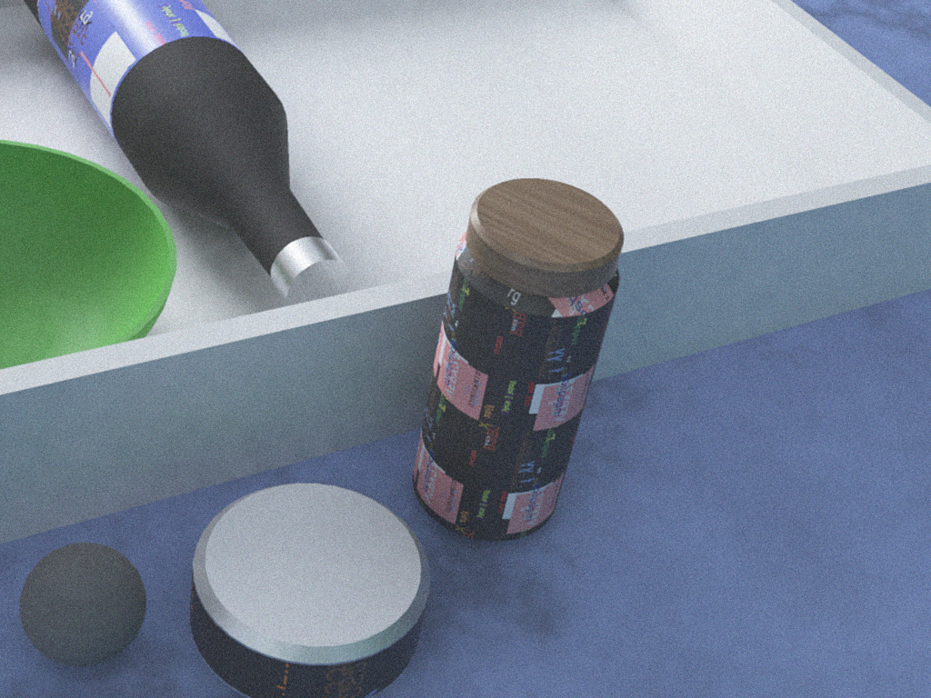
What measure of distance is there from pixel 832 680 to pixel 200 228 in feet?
1.180

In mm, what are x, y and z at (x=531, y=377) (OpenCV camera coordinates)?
(24, 10, 548)

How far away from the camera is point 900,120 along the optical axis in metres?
0.798

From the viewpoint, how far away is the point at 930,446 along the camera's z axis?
701mm

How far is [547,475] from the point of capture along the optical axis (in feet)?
1.931

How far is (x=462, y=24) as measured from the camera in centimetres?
93.5

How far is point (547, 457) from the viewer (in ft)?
1.904

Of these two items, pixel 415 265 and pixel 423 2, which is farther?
pixel 423 2

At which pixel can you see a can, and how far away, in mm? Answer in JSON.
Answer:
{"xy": [308, 593], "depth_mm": 530}

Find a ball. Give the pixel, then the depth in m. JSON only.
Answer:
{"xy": [83, 604], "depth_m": 0.508}

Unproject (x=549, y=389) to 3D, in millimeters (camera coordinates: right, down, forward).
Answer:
(31, 15, 553)

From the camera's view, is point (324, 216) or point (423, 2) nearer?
point (324, 216)

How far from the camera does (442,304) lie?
0.611 meters

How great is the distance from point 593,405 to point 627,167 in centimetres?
20.1

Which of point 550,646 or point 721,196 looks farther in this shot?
point 721,196

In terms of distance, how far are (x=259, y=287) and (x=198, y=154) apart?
68 millimetres

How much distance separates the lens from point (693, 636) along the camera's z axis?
59.0 centimetres

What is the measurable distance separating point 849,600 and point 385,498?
0.635ft

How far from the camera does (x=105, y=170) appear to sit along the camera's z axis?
2.219 feet
